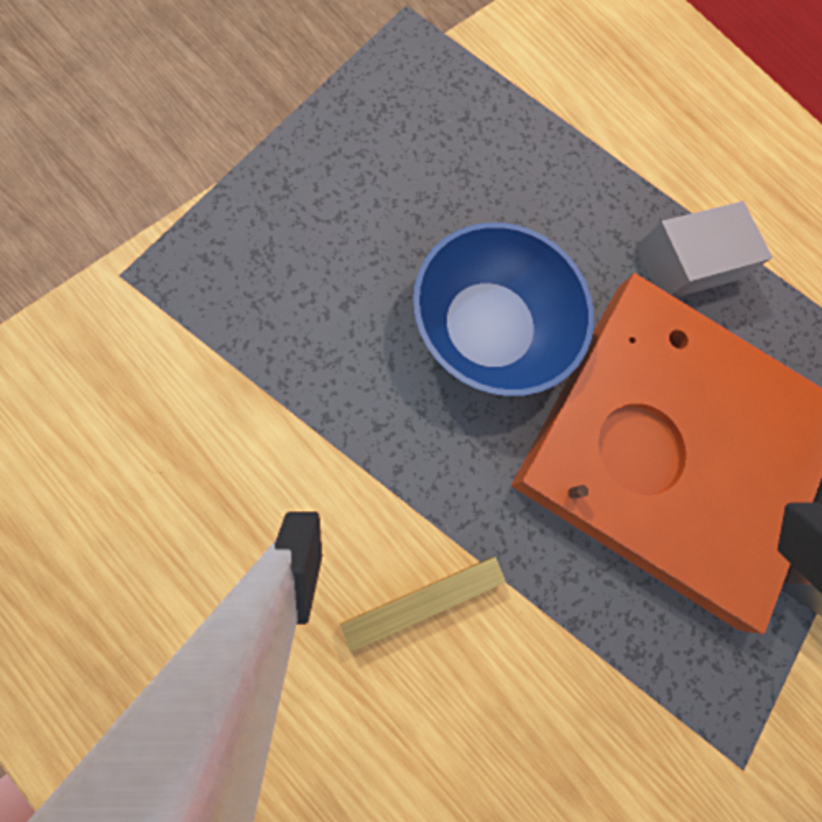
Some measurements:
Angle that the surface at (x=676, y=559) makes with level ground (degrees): 0 deg
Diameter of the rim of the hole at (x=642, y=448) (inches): 2 inches
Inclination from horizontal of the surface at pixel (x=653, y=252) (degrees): 90 deg
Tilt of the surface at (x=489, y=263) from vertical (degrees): 43 deg
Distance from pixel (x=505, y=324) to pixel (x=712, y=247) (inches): 5 inches
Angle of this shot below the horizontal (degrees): 74 deg
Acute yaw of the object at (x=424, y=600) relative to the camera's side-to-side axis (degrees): 22 deg
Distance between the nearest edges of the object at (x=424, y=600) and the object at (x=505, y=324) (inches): 3 inches
